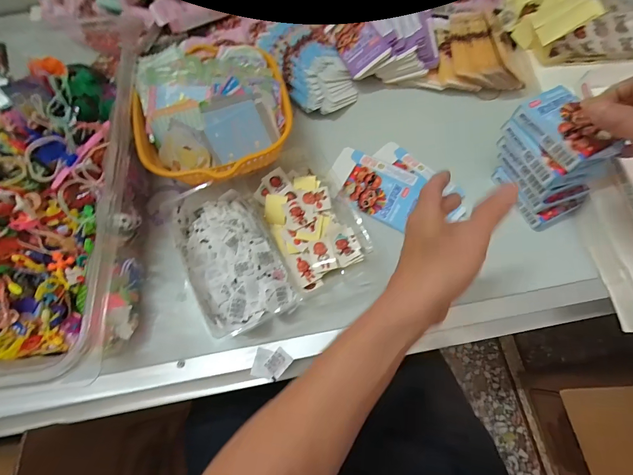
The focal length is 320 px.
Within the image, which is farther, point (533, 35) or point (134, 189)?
point (533, 35)

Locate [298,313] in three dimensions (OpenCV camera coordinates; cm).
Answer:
(-2.2, 9.4, 39.9)

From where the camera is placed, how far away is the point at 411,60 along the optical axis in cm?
49.7

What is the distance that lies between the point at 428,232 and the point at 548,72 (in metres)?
0.404

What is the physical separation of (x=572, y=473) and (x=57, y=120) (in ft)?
4.355

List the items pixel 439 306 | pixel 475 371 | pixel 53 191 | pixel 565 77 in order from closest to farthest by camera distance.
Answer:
pixel 439 306, pixel 53 191, pixel 565 77, pixel 475 371

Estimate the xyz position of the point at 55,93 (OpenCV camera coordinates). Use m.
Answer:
(-0.329, -0.181, 0.407)

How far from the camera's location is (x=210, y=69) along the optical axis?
41.5 cm

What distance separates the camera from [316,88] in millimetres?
493

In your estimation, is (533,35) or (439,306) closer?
(439,306)

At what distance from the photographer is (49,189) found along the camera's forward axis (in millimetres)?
384

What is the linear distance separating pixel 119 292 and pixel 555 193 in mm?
524

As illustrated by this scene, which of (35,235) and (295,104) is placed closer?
(35,235)

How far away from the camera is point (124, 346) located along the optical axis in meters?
0.381

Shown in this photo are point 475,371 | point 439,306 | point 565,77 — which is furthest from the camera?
point 475,371

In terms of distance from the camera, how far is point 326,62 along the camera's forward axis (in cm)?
51.7

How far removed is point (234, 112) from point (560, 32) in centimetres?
46.9

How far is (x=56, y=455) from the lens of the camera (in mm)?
417

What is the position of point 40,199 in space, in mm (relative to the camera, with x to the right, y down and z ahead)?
(-331, -45, 388)

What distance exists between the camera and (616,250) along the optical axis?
1.258 feet

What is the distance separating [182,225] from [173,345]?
15.5 centimetres

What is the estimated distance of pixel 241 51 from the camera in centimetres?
45.4

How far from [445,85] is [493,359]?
0.872m
